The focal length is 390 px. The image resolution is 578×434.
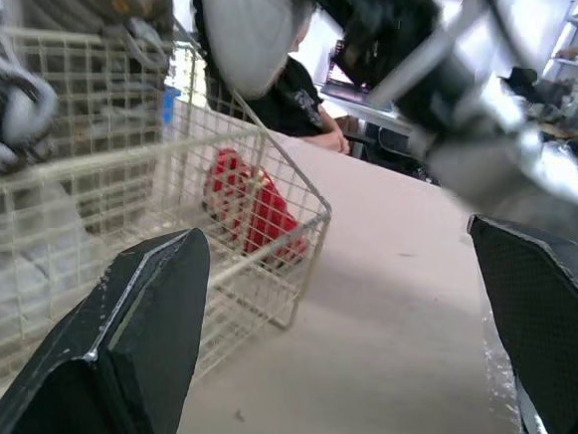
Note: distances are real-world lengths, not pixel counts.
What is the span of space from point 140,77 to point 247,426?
0.775 ft

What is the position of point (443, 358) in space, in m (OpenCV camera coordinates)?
(0.123, 0.113, 0.307)

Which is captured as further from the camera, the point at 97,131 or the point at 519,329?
the point at 97,131

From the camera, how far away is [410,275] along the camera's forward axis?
16.12 inches

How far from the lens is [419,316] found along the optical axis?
0.350m

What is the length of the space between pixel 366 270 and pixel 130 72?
277 millimetres

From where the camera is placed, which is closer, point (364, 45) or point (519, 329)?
point (519, 329)

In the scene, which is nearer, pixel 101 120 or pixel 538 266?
pixel 538 266

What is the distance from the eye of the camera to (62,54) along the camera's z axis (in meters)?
0.220

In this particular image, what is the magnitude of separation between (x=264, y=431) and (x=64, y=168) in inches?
6.94

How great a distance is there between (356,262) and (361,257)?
1.5 cm

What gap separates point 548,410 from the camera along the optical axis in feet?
0.221

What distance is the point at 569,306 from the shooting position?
2.47 inches

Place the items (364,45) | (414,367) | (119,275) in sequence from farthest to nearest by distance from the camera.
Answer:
1. (414,367)
2. (364,45)
3. (119,275)

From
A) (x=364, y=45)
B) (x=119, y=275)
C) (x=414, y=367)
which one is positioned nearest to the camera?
(x=119, y=275)

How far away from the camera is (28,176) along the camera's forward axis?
0.153 metres

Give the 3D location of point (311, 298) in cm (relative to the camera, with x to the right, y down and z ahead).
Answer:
(2.0, 7.1, 34.5)

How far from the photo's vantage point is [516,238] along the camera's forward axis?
0.077m

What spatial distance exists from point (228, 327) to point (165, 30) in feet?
0.706

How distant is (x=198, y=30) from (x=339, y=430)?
24.6 centimetres

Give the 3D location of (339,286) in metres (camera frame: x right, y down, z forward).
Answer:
(0.048, 0.065, 0.368)

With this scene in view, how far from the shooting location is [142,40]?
24.5 centimetres

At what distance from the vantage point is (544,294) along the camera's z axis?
69mm
